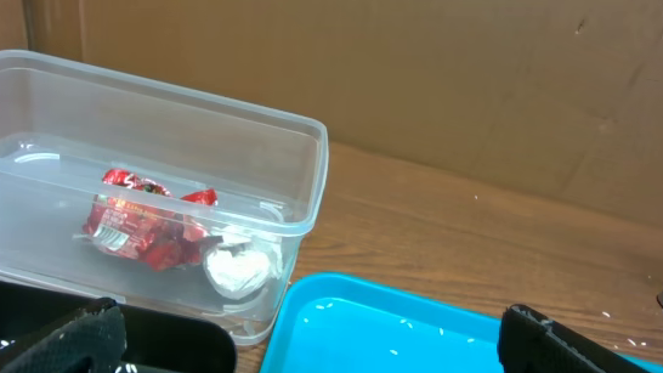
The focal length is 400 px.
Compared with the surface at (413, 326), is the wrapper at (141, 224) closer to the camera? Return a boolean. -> true
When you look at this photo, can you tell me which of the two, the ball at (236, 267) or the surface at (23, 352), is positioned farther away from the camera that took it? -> the ball at (236, 267)
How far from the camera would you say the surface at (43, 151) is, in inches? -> 16 inches
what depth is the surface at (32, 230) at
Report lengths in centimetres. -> 31 centimetres
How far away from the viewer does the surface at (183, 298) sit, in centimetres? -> 26 centimetres
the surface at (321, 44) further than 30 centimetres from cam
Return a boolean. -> true
